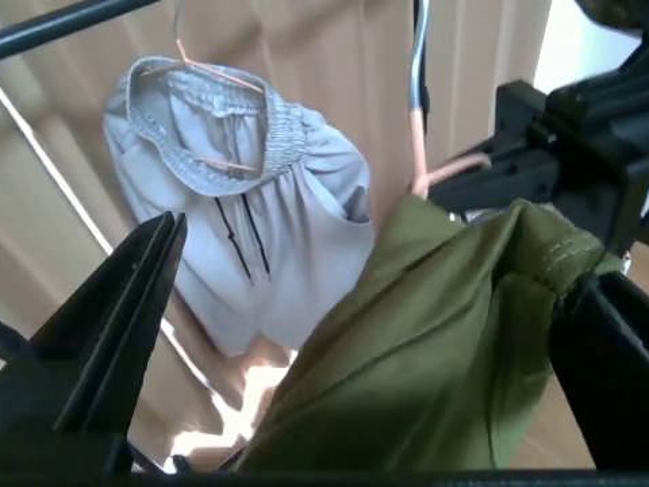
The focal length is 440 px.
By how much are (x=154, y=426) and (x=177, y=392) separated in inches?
4.00

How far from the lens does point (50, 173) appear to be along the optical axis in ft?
1.726

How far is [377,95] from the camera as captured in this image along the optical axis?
0.845 metres

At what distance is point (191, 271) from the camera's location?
77.1 cm

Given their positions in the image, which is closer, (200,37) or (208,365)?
(200,37)

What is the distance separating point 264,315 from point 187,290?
7.34 inches

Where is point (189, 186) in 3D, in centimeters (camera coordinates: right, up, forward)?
(-16.0, 6.9, 52.2)

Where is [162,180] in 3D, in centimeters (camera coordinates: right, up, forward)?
(-22.7, 8.9, 61.6)

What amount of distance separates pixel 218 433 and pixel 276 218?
843 millimetres

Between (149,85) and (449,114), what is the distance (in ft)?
2.553

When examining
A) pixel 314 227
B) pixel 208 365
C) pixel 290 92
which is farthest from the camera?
pixel 208 365

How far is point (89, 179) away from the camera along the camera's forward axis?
0.566m

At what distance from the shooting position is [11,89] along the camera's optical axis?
46.3cm

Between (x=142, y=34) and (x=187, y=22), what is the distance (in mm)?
64

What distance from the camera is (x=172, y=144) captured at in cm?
49.0

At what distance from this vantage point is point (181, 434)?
1.064 meters

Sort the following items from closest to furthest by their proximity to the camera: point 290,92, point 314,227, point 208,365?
point 314,227, point 290,92, point 208,365

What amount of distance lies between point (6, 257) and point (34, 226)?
0.057 metres

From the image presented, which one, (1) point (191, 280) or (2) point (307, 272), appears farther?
(1) point (191, 280)

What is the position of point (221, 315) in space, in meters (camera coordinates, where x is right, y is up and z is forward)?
(-0.206, -0.145, 0.880)

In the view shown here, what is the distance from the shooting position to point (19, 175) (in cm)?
50.9

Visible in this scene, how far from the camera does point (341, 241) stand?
48.7 centimetres

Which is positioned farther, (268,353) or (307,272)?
(268,353)
